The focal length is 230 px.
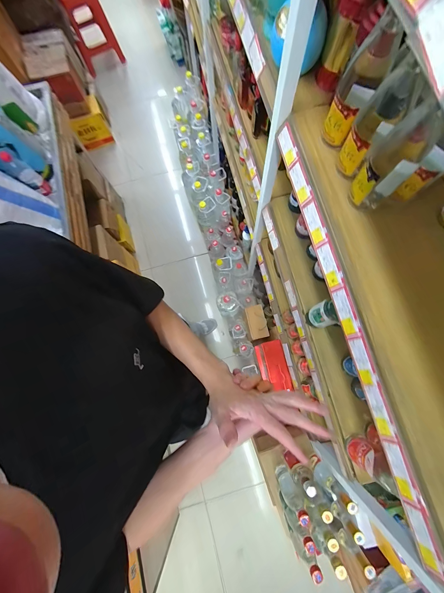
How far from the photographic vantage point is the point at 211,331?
165.9cm

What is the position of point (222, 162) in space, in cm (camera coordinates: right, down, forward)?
(0.6, -90.1, 161.7)

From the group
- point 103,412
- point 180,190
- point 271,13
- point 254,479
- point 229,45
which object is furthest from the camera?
point 180,190

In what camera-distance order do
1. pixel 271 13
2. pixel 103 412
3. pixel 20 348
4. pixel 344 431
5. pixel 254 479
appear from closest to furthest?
pixel 20 348 < pixel 103 412 < pixel 271 13 < pixel 344 431 < pixel 254 479

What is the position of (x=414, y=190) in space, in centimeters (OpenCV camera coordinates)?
(34.6, -18.8, 41.3)

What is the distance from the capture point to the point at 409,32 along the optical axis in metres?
0.204

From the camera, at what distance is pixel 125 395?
43.0cm

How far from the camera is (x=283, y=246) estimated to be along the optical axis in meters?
0.787

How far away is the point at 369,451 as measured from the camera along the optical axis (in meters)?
0.528

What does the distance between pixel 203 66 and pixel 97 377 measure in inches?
68.39

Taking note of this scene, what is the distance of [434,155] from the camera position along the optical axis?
1.197 ft

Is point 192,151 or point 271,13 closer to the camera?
point 271,13

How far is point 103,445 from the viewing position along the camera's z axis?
38.3cm

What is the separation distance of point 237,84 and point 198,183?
27.97 inches

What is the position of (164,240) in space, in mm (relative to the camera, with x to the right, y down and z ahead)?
(-458, -445, 1913)

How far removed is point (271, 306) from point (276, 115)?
0.715 meters

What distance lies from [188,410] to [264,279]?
26.68 inches

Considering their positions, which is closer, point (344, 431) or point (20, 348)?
point (20, 348)

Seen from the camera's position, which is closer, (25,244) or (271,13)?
(25,244)

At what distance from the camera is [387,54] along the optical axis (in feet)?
1.259

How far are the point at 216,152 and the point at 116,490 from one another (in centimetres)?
180.7

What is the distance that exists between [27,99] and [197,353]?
4.483ft

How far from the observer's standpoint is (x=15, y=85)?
3.314ft
